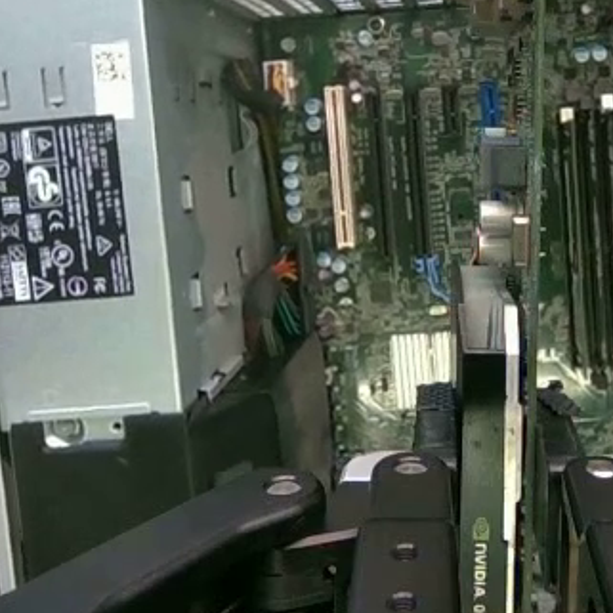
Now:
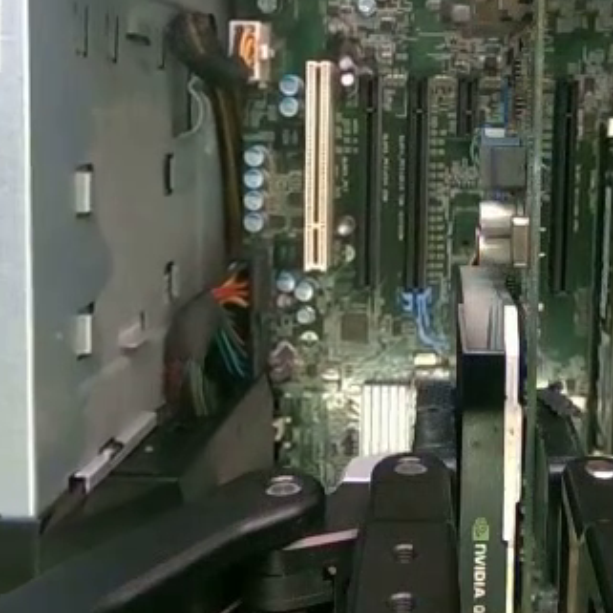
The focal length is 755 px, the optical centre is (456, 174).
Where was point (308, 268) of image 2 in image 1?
[340, 246]
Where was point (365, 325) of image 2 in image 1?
[389, 289]
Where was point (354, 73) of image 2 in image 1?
[361, 92]
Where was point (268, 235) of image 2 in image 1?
[306, 225]
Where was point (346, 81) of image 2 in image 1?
[355, 99]
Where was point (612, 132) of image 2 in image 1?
[563, 119]
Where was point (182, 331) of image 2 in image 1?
[253, 297]
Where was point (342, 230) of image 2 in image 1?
[363, 214]
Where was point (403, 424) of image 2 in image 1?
[426, 363]
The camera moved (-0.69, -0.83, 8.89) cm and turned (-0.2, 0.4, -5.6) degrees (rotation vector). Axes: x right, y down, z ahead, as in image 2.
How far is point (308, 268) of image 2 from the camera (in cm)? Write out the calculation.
Same point in image 1: (340, 246)
Lens distortion: small
With the camera's turn undone = (340, 246) rotated by (0.2, -0.4, 5.6) degrees = (328, 231)
Shift in y = 231 − 268 = -37 px
Pixels from centre = 231 − 174 = 57 px
Depth = (focal length × move down − pixels from centre × move ahead) / shift = (755 × (-0.83) − 57 × 8.89) / (-37) = (-626.65 − 506.73) / (-37) = -1133.38 / (-37) = 30.6 cm
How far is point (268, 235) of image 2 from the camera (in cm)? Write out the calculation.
Same point in image 1: (306, 225)
Lens distortion: small
With the camera's turn undone = (306, 225) rotated by (0.2, -0.4, 5.6) degrees = (296, 207)
Shift in x = 296 − 268 = 28 px
Pixels from centre = 296 − 456 = -160 px
Depth = (focal length × move right − pixels from centre × move ahead) / shift = (755 × (-0.69) − (-160) × 8.89) / 28 = (-520.95 − (-1422.4)) / 28 = 901.45 / 28 = 32.2 cm
